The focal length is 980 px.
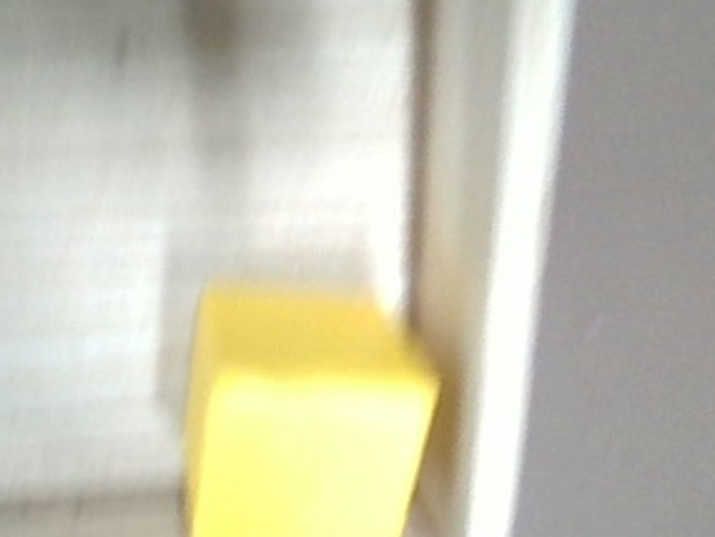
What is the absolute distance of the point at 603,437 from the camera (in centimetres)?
42.3

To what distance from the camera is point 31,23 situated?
24.6 centimetres

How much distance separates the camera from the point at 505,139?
8.75 inches

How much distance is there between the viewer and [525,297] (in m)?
0.237

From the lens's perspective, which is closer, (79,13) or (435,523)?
(79,13)

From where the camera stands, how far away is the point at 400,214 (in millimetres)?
285

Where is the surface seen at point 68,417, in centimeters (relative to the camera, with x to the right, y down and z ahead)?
(-8.6, 4.4, 27.9)

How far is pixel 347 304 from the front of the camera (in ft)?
0.913

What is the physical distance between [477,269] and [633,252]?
6.91 inches

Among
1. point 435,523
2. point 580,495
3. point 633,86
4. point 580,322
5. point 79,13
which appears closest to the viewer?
point 79,13

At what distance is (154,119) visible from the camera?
0.859 ft

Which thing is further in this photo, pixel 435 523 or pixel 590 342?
pixel 590 342

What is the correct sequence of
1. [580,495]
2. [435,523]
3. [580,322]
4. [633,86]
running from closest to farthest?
[435,523] < [633,86] < [580,322] < [580,495]

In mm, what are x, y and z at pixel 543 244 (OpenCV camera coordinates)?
(69, -8, 386)

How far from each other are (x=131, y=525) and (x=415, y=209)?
12.2 cm

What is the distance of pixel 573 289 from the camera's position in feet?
1.306

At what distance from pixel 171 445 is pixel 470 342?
99 mm

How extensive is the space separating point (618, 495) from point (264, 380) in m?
0.253

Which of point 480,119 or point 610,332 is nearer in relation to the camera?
point 480,119

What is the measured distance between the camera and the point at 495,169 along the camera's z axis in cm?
22.8

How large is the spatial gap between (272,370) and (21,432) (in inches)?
3.65

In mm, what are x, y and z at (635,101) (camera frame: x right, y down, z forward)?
(100, -60, 379)

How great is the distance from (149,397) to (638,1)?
22.3 cm
